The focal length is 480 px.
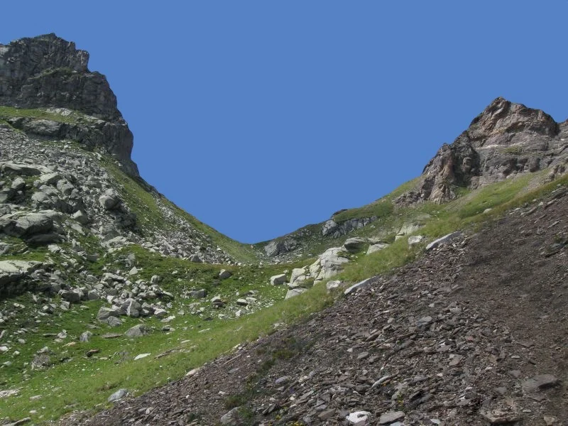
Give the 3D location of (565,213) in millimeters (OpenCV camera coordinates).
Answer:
(13092, 17, 22109)

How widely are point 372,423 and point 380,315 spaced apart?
762 cm

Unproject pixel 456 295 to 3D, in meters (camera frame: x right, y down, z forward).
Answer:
(6.59, 3.17, 18.20)

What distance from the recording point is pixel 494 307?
53.3 feet

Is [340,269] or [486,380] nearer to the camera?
[486,380]

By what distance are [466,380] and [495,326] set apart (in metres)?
3.20

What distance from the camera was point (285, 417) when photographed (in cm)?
1370

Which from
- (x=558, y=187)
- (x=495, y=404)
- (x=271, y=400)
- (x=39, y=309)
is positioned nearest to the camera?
(x=495, y=404)

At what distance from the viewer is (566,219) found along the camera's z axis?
841 inches

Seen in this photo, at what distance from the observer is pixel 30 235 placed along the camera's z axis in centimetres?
4728

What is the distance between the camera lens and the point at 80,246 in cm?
5050

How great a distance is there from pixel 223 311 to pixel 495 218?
24.1m

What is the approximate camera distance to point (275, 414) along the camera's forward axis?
14.2m

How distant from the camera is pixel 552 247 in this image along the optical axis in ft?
64.3

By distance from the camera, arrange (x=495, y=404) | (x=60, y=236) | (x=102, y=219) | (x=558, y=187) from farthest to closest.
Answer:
(x=102, y=219)
(x=60, y=236)
(x=558, y=187)
(x=495, y=404)

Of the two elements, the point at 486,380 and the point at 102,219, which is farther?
the point at 102,219

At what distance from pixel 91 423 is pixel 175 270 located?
30.7 m

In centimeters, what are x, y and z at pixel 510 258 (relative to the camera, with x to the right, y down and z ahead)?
(980, 195, 2061)

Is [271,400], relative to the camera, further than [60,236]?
No

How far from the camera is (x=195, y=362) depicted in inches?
938

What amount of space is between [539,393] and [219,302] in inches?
1362

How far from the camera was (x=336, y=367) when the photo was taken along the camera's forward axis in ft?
51.8

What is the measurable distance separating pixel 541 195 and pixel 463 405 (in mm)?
20363
